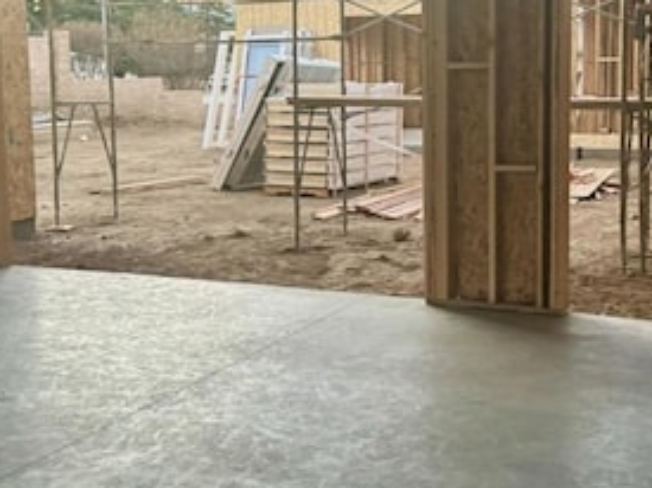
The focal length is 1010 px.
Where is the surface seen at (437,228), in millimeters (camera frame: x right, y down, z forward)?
(715, -102, 6448)

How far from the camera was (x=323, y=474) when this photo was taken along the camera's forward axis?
3827 mm

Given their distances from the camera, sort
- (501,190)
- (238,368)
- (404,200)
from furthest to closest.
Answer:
(404,200) > (501,190) > (238,368)

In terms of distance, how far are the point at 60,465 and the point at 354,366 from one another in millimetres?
1715

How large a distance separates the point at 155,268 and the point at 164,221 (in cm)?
264

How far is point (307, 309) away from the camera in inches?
256

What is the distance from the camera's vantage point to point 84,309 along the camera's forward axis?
665cm

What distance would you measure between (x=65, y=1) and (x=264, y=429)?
23326mm

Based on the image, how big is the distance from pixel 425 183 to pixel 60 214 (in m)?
6.29

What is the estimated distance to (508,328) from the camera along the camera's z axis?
5914mm

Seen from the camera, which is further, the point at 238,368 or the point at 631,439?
the point at 238,368

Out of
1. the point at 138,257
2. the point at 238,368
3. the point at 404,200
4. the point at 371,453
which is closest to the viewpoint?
the point at 371,453

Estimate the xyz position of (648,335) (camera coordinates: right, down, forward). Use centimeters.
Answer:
(182, 51, 567)

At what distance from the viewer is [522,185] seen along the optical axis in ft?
20.4

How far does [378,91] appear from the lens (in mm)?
13174

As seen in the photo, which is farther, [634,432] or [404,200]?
[404,200]

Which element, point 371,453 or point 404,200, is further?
point 404,200

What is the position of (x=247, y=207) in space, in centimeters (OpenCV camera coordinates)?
(-93, -45, 1211)

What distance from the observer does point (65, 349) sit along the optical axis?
5.70 meters

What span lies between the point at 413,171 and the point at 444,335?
953 centimetres

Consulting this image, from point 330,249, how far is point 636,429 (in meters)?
5.41

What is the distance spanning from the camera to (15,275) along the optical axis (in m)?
7.77

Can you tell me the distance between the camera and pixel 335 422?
4.39m
